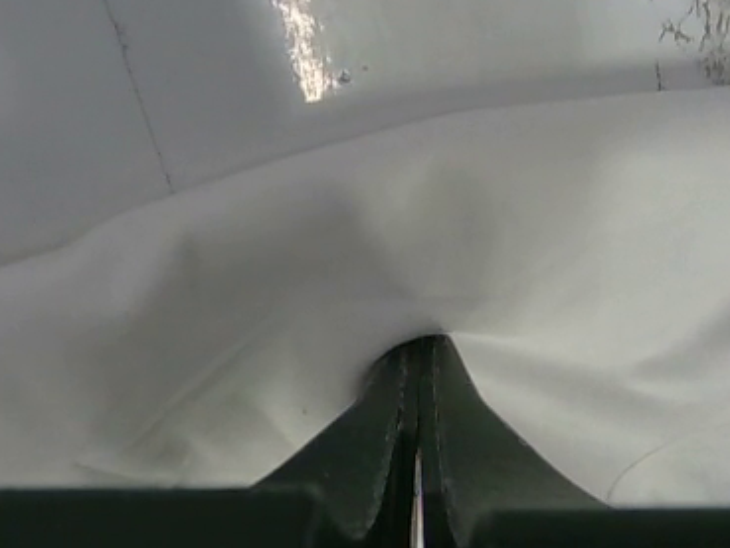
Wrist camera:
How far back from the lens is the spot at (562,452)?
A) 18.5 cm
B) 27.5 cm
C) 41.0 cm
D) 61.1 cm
A
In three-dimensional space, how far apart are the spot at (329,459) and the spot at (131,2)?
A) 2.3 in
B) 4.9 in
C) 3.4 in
A
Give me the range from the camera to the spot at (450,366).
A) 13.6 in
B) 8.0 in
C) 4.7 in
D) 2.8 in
C
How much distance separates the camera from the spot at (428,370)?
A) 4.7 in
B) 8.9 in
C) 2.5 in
A
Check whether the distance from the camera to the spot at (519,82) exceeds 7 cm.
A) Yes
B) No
A
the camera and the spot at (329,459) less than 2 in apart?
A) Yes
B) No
B
